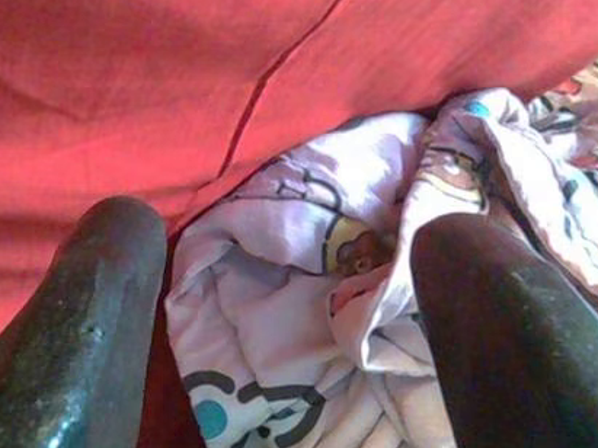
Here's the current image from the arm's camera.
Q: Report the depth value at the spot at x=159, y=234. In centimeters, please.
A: It's roughly 9.9 cm from the lens.
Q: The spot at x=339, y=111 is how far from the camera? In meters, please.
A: I'd say 0.372 m.
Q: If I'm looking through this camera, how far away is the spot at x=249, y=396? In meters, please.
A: 0.377 m.
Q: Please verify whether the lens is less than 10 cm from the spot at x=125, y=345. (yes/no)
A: yes
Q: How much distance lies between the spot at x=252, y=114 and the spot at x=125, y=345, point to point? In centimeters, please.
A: 20.0 cm
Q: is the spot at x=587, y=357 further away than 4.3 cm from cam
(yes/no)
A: yes
